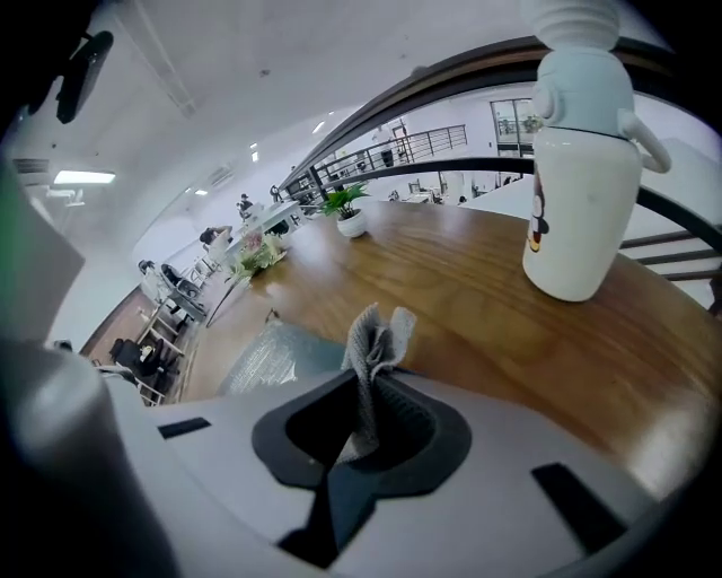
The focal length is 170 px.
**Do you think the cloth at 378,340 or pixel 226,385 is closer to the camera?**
cloth at 378,340

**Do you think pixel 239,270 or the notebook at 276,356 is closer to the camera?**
notebook at 276,356

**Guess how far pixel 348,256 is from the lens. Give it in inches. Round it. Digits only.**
11

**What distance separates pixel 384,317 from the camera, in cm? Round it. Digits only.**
17

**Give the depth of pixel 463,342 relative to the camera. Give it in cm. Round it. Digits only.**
12

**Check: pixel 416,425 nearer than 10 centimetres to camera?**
yes

